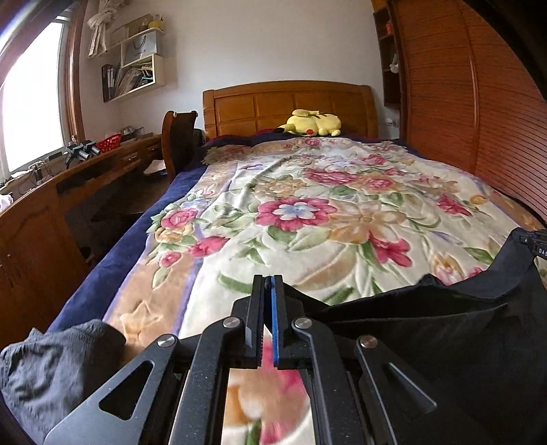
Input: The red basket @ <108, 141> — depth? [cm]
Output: About 106.2 centimetres.
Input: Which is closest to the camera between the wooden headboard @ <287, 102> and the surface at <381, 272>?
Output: Looks like the surface at <381, 272>.
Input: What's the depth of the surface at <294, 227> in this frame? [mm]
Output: The surface at <294, 227> sits about 459 millimetres away.
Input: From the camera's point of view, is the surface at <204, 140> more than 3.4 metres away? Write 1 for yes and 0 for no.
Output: 0
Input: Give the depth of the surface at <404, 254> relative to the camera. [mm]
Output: I'd estimate 342 millimetres.
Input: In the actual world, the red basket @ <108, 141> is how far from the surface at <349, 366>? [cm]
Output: It comes to 165.0 centimetres.
